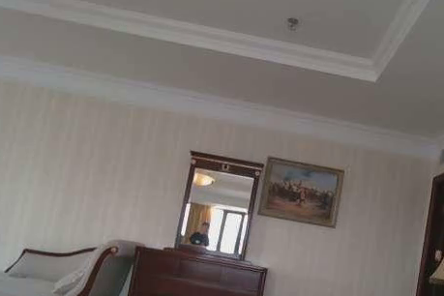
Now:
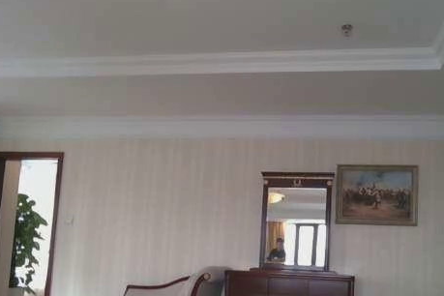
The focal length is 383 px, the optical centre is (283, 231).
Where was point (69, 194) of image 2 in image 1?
out of view
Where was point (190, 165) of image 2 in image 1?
[114, 131]
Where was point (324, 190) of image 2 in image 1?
[252, 179]
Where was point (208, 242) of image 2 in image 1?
[123, 214]
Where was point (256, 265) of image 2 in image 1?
[171, 245]
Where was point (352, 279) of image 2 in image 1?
[265, 270]
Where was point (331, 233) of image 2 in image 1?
[252, 223]
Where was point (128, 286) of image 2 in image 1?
[24, 250]
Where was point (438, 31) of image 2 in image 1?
[377, 45]
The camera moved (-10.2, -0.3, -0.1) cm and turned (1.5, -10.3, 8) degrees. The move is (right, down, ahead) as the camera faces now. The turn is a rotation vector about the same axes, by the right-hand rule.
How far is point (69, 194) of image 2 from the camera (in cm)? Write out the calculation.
Match in image 1: out of view, so can't triangulate
Estimated depth ≈ 428.5 cm
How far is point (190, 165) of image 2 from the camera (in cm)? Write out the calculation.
Match in image 1: (114, 131)
Lens distortion: small
Corrected for the turn = (114, 131) rotated by (-1.5, 10.3, -8) degrees = (181, 166)
Shift in x = 181 - 190 = -9 px, too small to triangulate
Estimated depth ≈ 414.6 cm
